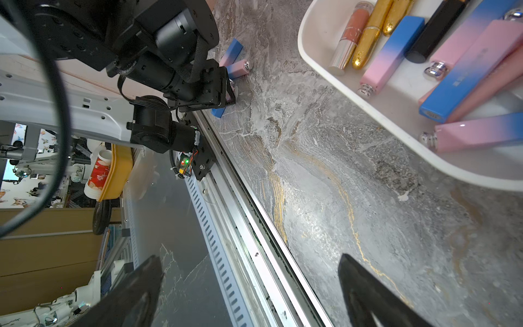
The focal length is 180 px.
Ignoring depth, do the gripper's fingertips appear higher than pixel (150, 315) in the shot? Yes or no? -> yes
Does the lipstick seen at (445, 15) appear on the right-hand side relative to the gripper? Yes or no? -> yes
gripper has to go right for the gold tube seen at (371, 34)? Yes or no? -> yes
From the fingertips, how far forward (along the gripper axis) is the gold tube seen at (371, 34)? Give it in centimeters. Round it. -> approx. 19 cm
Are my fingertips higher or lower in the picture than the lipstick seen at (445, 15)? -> lower
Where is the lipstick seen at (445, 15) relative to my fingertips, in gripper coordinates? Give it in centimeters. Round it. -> right by 18 cm / up by 13 cm / forward by 15 cm
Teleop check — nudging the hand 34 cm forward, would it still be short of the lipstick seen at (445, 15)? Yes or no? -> no
